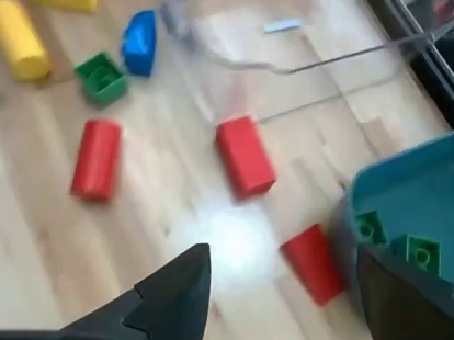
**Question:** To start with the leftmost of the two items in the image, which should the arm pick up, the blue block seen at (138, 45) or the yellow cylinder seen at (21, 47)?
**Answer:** the yellow cylinder

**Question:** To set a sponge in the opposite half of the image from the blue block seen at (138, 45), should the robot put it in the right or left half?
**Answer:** right

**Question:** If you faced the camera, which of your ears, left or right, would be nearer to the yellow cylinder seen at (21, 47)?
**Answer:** right

